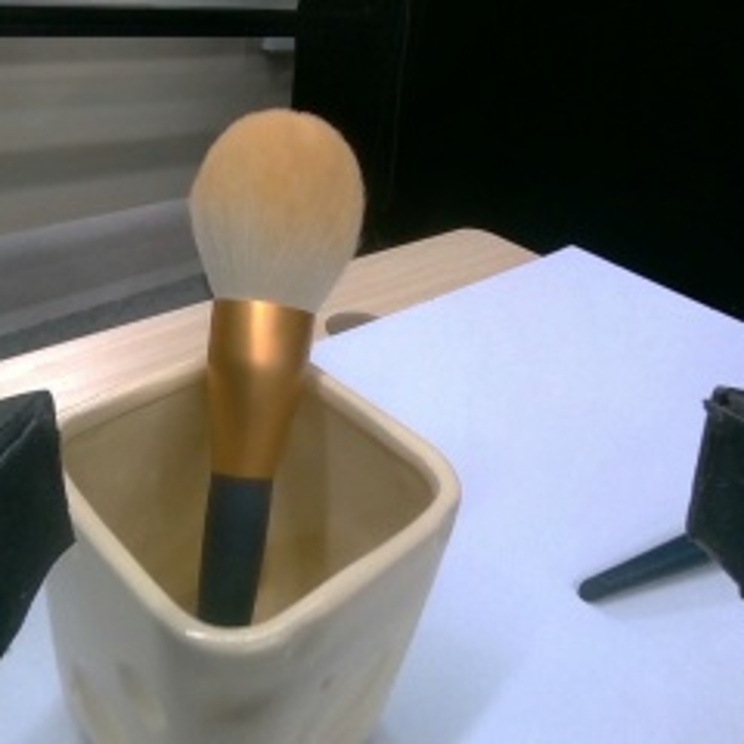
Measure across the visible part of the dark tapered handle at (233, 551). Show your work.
True span ≈ 1.6 cm
Endpoints: (202, 548), (261, 554)
Span in pixels = √((261 - 202)² + (554 - 548)²) = 59 px
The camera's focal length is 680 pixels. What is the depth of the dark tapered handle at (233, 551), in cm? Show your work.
Distance = focal length · true span / span in pixels = 680 · 1.6 / 59 = 18.4 cm
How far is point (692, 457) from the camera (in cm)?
36.3
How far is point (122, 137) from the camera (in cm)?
146.7
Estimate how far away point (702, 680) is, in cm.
25.0
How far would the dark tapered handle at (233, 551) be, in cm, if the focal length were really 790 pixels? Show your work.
Distance = focal length · true span / span in pixels = 790 · 1.6 / 59 = 21.4 cm
